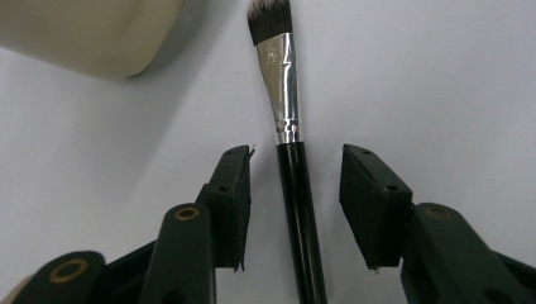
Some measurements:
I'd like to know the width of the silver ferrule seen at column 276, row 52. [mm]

12 mm

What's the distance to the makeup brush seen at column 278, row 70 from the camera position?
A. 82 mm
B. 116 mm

B. 116 mm

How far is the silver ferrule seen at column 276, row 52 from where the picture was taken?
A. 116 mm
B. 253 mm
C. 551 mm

A. 116 mm

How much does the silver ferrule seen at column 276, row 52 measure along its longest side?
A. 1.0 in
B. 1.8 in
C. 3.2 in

B. 1.8 in

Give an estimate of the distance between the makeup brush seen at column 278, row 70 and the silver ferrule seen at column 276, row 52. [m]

0.008 m

